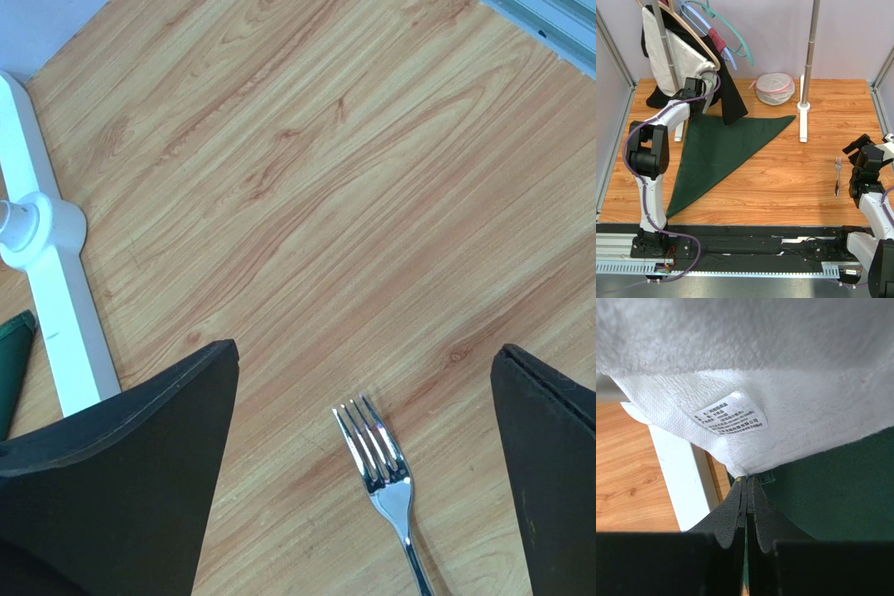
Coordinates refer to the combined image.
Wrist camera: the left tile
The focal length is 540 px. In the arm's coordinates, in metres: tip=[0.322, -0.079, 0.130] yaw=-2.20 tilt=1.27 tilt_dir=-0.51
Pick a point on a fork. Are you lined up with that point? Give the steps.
Fork: pixel (382, 465)
Going straight down, the gripper lands at: (457, 413)
Error right in the picture ≈ -0.038 m
Error up in the picture ≈ -0.021 m
Picture right, in the arm's axes = (cos(yaw), sin(yaw)) = (cos(-2.20), sin(-2.20)) = (-0.589, -0.808)
Picture up, in the arm's axes = (-sin(yaw), cos(yaw)) = (0.808, -0.589)
Move = error right * picture right + error up * picture up = -0.038 * (-0.589, -0.808) + (-0.021) * (0.808, -0.589) = (0.005, 0.043) m
New position = tip + move = (0.322, -0.079) + (0.005, 0.043) = (0.327, -0.036) m
Distance to move = sqrt(0.005^2 + 0.043^2) = 0.043 m
Lined up (within 0.02 m)? 0.043 >= 0.02, so no
